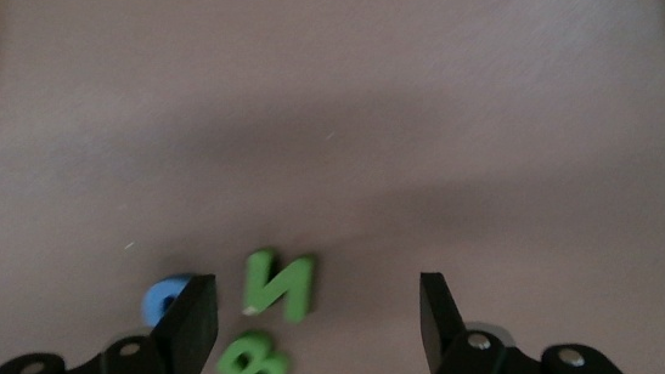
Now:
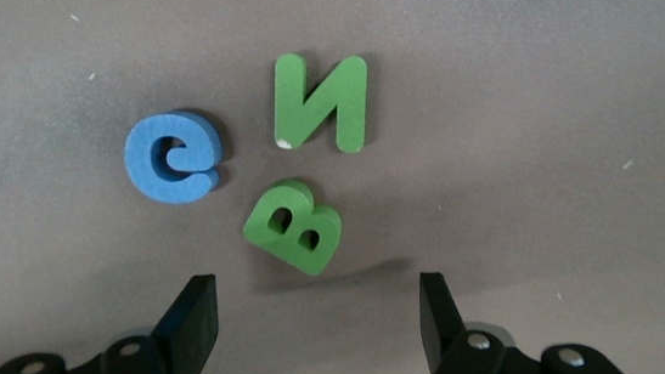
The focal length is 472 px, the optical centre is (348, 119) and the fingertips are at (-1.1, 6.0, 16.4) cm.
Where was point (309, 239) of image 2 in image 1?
out of view
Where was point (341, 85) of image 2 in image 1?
[291, 278]
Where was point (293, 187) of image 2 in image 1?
[255, 338]
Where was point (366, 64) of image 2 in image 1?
[313, 262]
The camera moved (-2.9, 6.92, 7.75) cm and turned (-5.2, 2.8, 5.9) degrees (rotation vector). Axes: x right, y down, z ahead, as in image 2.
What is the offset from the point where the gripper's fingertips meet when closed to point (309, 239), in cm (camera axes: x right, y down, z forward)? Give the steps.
Same point in image 1: out of view, so can't triangulate
Estimated depth ≈ 16.4 cm
Right of the camera = (x - centre x) * depth / focal length = (309 - 348) * 16.4 / 472 = -1.4 cm
Down from the camera = (y - centre y) * depth / focal length = (239 - 119) * 16.4 / 472 = 4.2 cm
Offset = (right, down, depth) - fingertips = (-1.4, 4.2, 16.4) - (-1.1, 6.0, 16.4) = (-0.3, -1.8, 0.0) cm
Would the fingertips close on that exact spot? maybe
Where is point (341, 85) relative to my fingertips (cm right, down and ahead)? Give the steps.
Same point in image 1: (291, 278)
Lens distortion: small
With the camera's turn undone = (291, 278) rotated by (5.2, -2.8, -5.9) degrees = (283, 239)
Disparity in y = 239 - 85 = 154 px
Pixels from centre = 239 - 119 = 120 px
Depth = (focal length * move down - pixels from centre * move ahead) / disparity = (472 * 6.92 - 120 * 7.75) / 154 = (3266.24 - 930) / 154 = 2336.24 / 154 = 15.2 cm
Right of the camera = (x - centre x) * depth / focal length = (341 - 348) * 15.2 / 472 = -0.2 cm
Down from the camera = (y - centre y) * depth / focal length = (85 - 119) * 15.2 / 472 = -1.1 cm
Offset = (right, down, depth) - fingertips = (-0.2, -1.1, 15.2) - (-1.1, 6.0, 16.4) = (0.9, -7.1, -1.2) cm
Would the fingertips close on that exact spot? no
